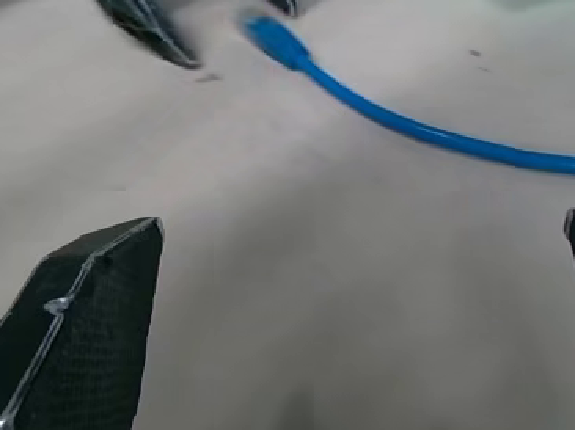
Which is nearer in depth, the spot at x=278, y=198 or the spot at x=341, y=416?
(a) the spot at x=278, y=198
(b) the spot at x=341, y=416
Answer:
b
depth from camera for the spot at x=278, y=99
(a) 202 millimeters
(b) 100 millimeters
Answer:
a
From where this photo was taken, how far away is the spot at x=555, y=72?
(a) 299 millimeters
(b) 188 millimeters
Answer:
b
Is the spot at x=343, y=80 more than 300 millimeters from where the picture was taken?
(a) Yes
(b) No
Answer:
b
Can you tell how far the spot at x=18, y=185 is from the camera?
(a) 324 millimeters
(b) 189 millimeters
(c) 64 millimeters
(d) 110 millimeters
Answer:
b
